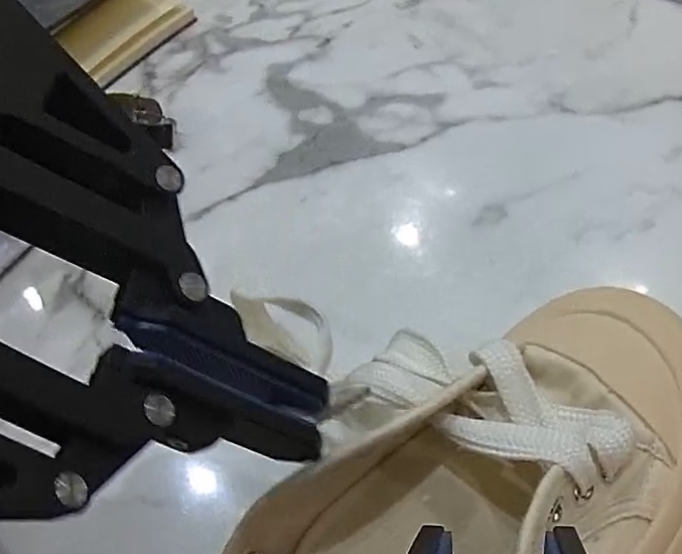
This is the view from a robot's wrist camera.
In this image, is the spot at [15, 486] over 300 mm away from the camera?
No.
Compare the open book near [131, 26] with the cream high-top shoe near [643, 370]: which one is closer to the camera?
The cream high-top shoe.
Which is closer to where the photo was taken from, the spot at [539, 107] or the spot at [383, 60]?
The spot at [539, 107].
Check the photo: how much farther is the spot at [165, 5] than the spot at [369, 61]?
108 mm.
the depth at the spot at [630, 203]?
374 mm.
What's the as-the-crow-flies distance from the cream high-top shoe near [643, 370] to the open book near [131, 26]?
544 mm.
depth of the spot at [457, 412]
217 mm.
